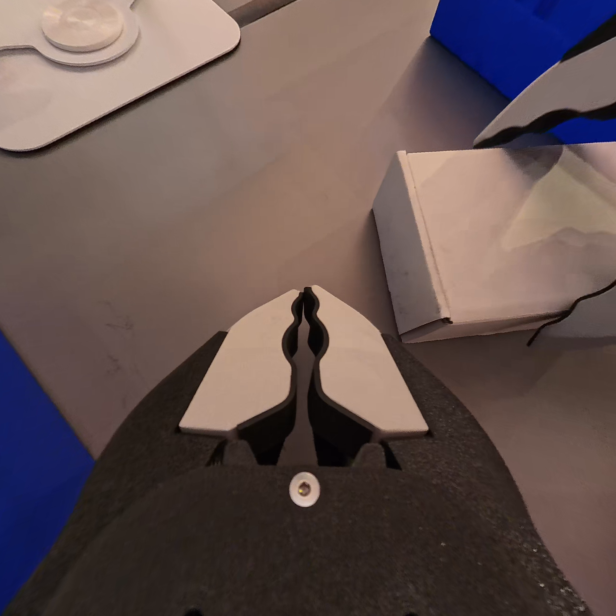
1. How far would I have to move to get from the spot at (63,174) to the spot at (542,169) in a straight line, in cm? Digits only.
32.5
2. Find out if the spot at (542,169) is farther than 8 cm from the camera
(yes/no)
yes
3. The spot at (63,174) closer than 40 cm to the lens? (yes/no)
yes
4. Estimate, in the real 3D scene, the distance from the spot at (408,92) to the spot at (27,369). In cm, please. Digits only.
36.1
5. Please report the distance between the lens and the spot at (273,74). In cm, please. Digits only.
23.2
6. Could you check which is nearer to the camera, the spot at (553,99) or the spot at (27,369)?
spot at (553,99)
